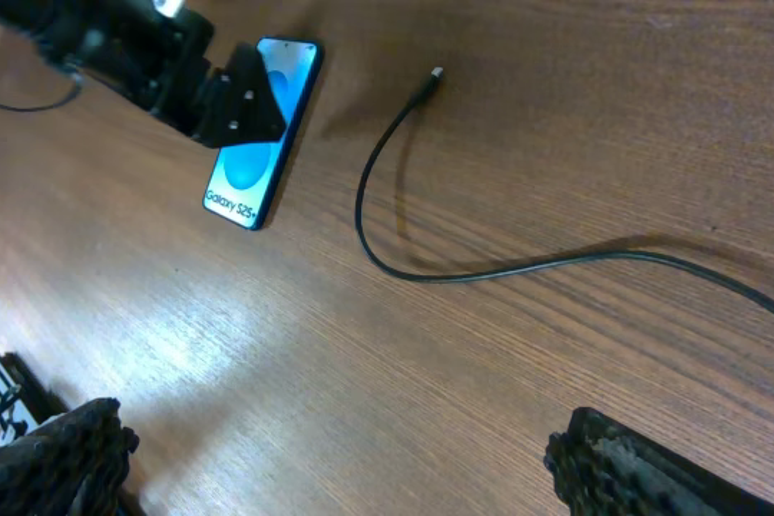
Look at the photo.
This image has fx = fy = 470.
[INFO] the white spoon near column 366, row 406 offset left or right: no white spoon in this image
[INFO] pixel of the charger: column 359, row 215
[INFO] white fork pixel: not in view
